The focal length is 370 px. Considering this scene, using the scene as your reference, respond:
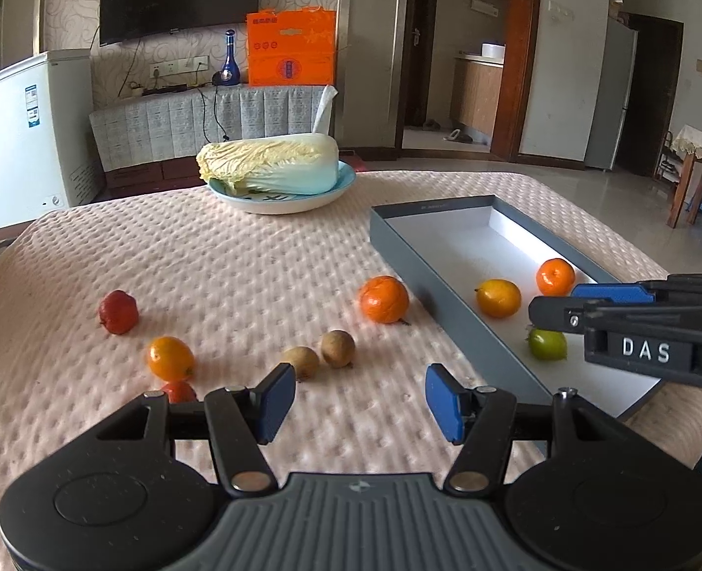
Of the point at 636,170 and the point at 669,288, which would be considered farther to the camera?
the point at 636,170

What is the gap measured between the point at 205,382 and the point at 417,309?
182mm

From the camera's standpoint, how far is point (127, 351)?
0.253 meters

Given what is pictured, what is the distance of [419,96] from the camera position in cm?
324.7

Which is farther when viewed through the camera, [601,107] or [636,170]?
[636,170]

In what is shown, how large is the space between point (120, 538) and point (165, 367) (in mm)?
203

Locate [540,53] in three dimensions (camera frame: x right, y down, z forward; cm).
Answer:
(137.8, -170.6, 205.0)

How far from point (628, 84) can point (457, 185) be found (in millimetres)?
3432

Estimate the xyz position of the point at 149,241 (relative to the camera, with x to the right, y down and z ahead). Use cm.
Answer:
(-24.0, -5.2, 39.2)

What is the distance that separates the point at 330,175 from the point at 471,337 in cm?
30.8

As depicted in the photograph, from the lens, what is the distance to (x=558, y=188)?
2243 millimetres

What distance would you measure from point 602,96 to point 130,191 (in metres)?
3.627

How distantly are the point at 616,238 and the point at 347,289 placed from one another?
17.43 inches

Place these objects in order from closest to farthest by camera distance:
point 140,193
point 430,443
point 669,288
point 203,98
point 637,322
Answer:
point 637,322, point 669,288, point 430,443, point 203,98, point 140,193

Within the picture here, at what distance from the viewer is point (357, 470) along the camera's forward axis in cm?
19.2

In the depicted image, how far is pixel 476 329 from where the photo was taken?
0.788 ft

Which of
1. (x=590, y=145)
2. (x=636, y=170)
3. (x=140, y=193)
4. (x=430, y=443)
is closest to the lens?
(x=430, y=443)

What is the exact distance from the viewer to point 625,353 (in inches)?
4.35

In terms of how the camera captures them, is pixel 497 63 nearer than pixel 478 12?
Yes

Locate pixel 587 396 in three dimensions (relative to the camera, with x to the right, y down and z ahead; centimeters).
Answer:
(17.8, 8.4, 22.9)

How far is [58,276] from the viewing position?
12.71 inches

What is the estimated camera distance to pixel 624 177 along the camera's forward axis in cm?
286.0

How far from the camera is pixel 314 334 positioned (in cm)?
28.4
